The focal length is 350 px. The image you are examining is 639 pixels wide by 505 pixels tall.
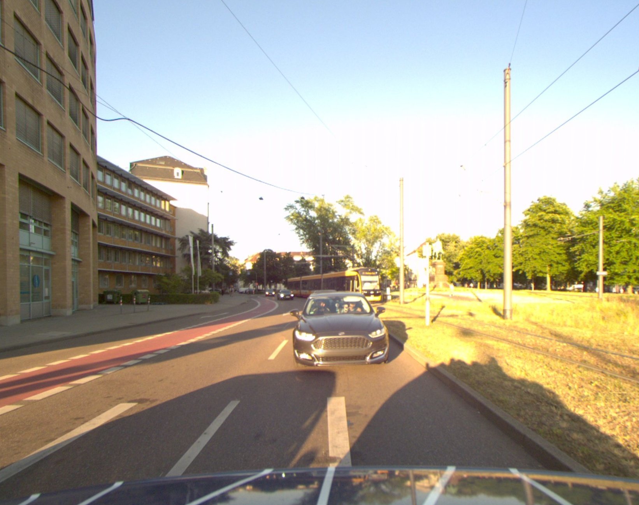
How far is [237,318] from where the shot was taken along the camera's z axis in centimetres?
2104

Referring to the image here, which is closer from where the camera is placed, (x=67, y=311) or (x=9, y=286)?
(x=9, y=286)

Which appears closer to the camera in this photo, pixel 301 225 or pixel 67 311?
pixel 67 311

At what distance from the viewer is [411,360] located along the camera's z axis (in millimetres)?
7353

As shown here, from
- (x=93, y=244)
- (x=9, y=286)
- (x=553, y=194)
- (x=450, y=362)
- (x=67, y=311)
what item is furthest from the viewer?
(x=553, y=194)

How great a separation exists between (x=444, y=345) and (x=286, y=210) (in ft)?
202

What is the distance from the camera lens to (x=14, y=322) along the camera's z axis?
15745 millimetres

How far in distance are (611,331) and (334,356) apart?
431 inches

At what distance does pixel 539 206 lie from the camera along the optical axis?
5822 centimetres

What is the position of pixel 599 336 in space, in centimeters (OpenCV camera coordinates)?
(905, 270, 1087)

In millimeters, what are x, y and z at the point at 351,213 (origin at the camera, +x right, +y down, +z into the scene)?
(6355, -7149, 69046)

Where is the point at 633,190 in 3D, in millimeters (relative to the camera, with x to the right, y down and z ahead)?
(40505, -7834, 45058)

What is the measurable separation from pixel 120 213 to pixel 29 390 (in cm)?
4515

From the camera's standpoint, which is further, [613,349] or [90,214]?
[90,214]

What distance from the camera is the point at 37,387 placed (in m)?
6.48

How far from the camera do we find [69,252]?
70.4 feet

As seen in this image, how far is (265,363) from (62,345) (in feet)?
28.2

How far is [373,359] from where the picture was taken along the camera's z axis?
6.18 metres

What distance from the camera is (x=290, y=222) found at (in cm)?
6937

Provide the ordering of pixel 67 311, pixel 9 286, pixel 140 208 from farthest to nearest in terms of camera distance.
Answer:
pixel 140 208
pixel 67 311
pixel 9 286

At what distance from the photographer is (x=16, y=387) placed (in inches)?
258

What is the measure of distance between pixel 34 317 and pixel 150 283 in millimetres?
35589

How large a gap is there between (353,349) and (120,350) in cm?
803
